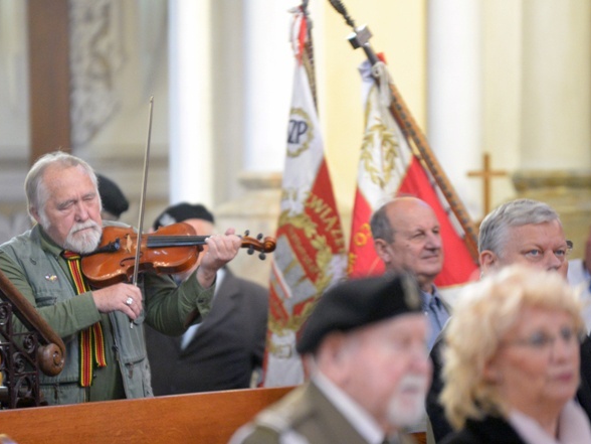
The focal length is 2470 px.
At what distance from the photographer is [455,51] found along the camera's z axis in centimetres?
1562

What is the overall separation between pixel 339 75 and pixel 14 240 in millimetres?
7481

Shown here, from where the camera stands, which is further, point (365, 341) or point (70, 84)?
point (70, 84)

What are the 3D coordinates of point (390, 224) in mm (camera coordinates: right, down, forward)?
(351, 7, 9157)

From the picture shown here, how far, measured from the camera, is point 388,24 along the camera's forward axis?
52.0 feet

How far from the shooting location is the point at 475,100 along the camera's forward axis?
51.4ft

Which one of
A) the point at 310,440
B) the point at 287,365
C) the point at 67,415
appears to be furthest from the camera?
the point at 287,365

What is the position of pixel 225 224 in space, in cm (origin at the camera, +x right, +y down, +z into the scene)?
(-41, 1, 1442)

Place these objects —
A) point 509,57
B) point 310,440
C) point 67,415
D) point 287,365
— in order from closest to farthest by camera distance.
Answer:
point 310,440 < point 67,415 < point 287,365 < point 509,57

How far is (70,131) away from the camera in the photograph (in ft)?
60.1

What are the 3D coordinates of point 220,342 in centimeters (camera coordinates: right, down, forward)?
(-34, 55, 1137)

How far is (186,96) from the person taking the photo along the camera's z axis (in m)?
15.6

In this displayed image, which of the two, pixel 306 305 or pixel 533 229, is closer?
pixel 533 229

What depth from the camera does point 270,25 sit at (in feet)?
47.4

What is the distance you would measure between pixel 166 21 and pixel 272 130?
4555 mm

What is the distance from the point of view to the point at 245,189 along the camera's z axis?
582 inches

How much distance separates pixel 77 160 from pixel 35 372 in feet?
3.16

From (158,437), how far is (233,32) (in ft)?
29.2

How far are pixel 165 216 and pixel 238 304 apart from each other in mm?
564

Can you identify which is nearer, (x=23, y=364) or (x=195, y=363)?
(x=23, y=364)

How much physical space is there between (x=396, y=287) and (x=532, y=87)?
37.3 feet

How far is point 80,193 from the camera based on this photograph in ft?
27.0

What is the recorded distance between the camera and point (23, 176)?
18.6 metres
